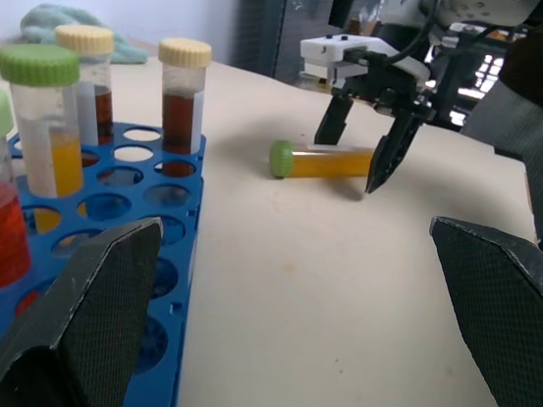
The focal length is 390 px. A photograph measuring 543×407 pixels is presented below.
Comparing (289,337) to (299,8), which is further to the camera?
(299,8)

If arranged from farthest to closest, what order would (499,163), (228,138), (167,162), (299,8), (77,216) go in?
(299,8)
(499,163)
(228,138)
(167,162)
(77,216)

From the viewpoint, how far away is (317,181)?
36.5 cm

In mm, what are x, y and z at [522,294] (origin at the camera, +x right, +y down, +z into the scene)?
(44, 16, 68)

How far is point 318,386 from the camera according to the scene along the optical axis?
0.185m

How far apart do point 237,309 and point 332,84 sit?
0.216 metres

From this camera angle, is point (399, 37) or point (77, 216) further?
point (399, 37)

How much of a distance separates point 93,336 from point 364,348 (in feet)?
0.576

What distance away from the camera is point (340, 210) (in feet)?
1.074

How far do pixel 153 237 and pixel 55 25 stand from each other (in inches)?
24.37

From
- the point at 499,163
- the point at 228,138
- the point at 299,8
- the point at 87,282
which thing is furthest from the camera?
the point at 299,8

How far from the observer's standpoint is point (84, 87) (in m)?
0.244

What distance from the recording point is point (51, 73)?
17.2cm

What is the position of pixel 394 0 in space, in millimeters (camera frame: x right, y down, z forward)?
(101, -168, 316)

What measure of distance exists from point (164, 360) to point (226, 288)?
0.094 metres

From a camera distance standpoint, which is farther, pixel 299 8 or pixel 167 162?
pixel 299 8

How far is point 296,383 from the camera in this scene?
0.185 metres

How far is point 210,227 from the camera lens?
28.0 centimetres

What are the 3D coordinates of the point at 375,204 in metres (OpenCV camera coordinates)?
(0.092, 0.001, 0.347)

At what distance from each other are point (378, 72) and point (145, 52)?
17.89 inches

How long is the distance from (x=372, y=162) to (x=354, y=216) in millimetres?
50

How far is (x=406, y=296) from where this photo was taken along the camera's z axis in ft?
0.820

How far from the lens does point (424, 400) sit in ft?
0.618
